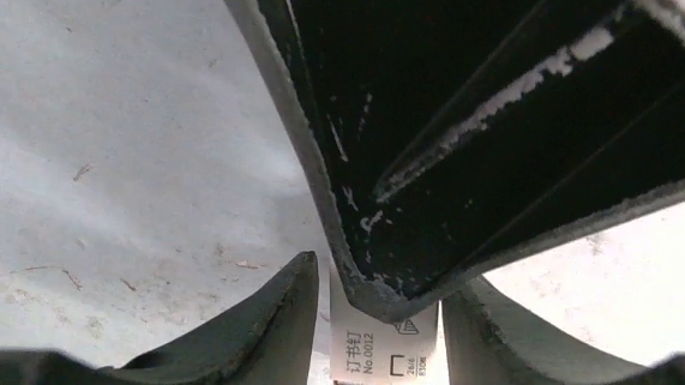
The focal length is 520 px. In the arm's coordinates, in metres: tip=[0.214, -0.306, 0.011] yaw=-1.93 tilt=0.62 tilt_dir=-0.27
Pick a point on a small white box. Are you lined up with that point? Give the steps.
Small white box: at (383, 352)
Spot straight below the gripper: (379, 255)
Error right in the image ≈ 0.002 m
Error up in the image ≈ -0.023 m
Image right, in the arm's axes = (cos(yaw), sin(yaw)) = (cos(-1.93), sin(-1.93)) = (-0.352, -0.936)
Image up, in the arm's axes = (-sin(yaw), cos(yaw)) = (0.936, -0.352)
Move = error right × image right + error up × image up = 0.002 × (-0.352, -0.936) + (-0.023) × (0.936, -0.352) = (-0.022, 0.006) m
Goal = tip + move = (0.214, -0.306) + (-0.022, 0.006) = (0.192, -0.300) m
Length of the move = √((-0.022)² + 0.006²) = 0.023 m
Lined up (within 0.02 m)? 0.023 ≥ 0.02, so no
